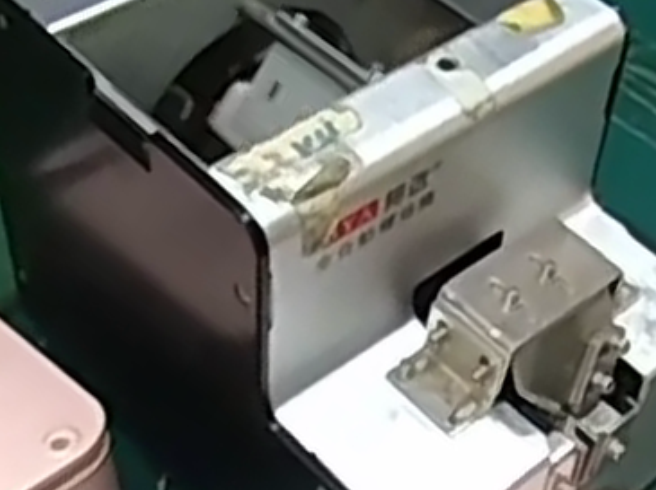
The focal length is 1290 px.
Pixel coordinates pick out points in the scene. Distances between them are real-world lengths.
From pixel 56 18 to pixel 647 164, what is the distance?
0.267 m

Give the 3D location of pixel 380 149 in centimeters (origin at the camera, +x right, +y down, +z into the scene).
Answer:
(1.2, -2.2, 29.6)

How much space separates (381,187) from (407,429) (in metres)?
0.065

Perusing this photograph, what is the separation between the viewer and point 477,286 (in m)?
0.321

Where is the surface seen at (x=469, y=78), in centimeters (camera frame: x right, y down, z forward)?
(3.5, -4.1, 31.3)

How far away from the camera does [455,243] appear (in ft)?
1.175

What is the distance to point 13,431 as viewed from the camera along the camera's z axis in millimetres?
343

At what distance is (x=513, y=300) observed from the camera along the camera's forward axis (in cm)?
32.0

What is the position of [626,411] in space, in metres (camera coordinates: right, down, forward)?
(0.079, 0.044, 0.339)

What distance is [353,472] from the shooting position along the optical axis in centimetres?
31.3

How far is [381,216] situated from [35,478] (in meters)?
0.110

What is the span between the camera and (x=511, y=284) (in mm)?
322

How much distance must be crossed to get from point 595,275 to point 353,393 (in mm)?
70

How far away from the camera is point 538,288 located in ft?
1.063

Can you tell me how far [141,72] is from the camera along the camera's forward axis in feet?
1.179

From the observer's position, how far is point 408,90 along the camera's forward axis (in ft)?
1.010

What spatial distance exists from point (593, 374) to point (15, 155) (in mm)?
181
